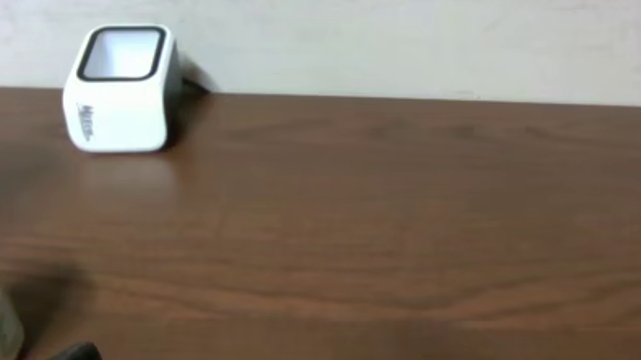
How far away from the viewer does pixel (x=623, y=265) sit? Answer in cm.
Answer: 33.5
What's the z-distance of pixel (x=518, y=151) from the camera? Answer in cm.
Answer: 47.8
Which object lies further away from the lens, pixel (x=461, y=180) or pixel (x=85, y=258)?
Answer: pixel (x=461, y=180)
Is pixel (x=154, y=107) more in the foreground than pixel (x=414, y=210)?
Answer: No.
